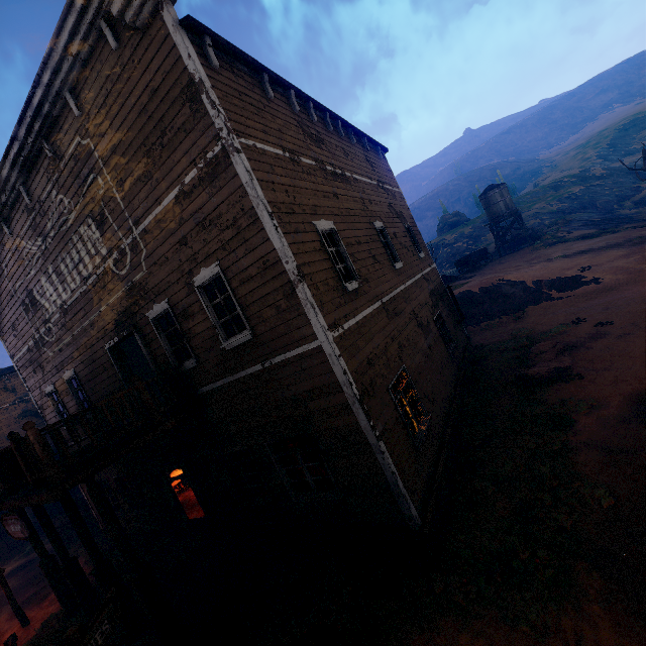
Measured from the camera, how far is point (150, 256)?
297 inches

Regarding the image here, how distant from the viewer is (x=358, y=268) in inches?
325

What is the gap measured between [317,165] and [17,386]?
28.3m

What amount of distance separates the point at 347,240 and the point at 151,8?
5.66 meters

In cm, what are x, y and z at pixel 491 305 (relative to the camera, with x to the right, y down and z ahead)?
(1074, -113, 2064)

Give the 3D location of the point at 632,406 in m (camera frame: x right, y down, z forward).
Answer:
(7.74, 2.08, 8.08)

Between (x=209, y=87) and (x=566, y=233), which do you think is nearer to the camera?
(x=209, y=87)

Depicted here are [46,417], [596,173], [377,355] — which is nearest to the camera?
[377,355]

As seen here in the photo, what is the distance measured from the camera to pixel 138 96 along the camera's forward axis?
642 centimetres

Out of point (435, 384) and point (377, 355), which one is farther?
point (435, 384)

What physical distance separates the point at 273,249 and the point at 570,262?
909 inches

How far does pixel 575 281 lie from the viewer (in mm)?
18422

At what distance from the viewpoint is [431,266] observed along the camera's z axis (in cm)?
1526

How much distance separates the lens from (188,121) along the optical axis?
606cm

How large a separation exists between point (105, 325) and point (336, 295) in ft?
22.8

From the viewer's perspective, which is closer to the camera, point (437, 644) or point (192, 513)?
point (437, 644)

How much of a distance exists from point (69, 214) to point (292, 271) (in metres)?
7.04

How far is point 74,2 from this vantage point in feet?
20.1

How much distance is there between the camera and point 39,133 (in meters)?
8.02

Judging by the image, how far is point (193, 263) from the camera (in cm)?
696

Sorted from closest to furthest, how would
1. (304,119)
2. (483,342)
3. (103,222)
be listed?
(103,222) → (304,119) → (483,342)

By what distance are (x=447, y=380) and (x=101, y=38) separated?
487 inches

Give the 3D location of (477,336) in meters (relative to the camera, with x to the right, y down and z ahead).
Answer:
(9.15, 0.80, 19.08)
